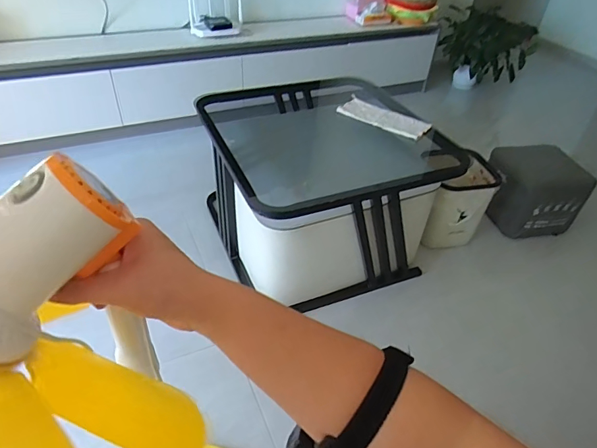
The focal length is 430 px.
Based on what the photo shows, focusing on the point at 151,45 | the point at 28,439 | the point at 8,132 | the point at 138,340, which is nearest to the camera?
the point at 28,439

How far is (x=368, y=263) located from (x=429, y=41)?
163.7 cm

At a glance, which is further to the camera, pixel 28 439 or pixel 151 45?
pixel 151 45

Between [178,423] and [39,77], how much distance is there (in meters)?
1.764

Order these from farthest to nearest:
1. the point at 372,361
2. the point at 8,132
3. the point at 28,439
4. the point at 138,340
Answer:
the point at 8,132 → the point at 138,340 → the point at 372,361 → the point at 28,439

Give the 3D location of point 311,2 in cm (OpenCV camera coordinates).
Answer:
(6.7, -115.2, 221.2)

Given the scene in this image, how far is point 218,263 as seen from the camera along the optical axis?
1.419 m

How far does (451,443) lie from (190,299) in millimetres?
212

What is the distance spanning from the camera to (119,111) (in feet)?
6.114

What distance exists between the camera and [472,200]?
51.70 inches

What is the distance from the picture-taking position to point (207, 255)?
144.4 cm

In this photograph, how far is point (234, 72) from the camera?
2.133m

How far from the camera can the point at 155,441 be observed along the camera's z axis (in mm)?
388

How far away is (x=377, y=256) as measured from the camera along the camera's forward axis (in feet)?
4.118

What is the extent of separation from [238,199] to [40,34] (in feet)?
4.140

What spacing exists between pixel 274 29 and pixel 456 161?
1.243 m

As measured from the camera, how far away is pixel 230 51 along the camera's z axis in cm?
206.3

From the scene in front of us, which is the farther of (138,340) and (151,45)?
(151,45)

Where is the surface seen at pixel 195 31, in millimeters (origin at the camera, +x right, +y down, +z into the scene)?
(-452, -844, 1864)

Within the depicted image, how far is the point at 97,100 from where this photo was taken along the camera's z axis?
5.971 ft

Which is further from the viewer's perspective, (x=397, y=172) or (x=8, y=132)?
(x=8, y=132)

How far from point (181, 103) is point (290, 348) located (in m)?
1.957

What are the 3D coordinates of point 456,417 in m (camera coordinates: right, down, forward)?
(0.109, 0.133, 0.294)
